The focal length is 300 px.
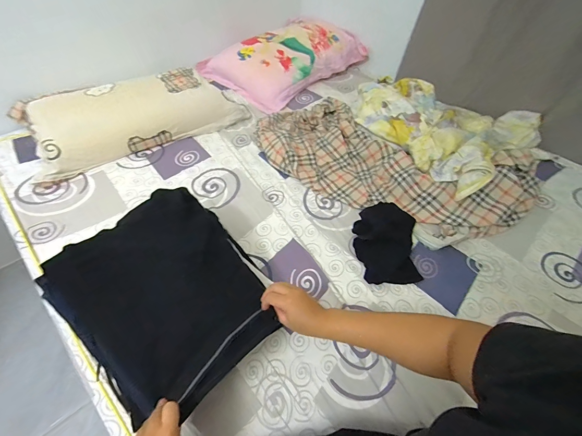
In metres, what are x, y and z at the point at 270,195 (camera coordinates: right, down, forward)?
(-0.057, -0.065, 0.848)

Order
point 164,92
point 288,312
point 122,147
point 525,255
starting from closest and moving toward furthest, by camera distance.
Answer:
point 288,312 → point 525,255 → point 122,147 → point 164,92

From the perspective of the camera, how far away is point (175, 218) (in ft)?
1.913

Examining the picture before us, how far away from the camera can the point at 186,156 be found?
942mm

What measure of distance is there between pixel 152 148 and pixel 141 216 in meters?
0.496

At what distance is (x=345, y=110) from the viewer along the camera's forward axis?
40.08 inches

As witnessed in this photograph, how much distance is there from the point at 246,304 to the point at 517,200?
2.443ft

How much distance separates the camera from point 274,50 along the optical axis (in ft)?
4.076

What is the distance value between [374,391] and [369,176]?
576mm

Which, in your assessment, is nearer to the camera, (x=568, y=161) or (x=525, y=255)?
(x=525, y=255)

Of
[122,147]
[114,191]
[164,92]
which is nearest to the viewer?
[114,191]

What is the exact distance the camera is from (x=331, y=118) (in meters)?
1.027

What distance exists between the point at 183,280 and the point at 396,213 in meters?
0.516

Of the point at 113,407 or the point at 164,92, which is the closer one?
the point at 113,407

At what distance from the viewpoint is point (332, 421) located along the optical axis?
0.516 metres

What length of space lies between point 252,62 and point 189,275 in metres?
0.978

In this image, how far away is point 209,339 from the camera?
0.528 metres

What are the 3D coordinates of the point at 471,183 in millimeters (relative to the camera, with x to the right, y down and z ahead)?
(453, -86, 744)

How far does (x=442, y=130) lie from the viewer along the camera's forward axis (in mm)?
824

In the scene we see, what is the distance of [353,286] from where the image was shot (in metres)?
0.662

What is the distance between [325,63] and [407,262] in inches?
40.75

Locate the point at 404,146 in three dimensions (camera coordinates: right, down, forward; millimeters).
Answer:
(333, -209, 871)

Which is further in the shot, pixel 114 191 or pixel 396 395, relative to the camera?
pixel 114 191
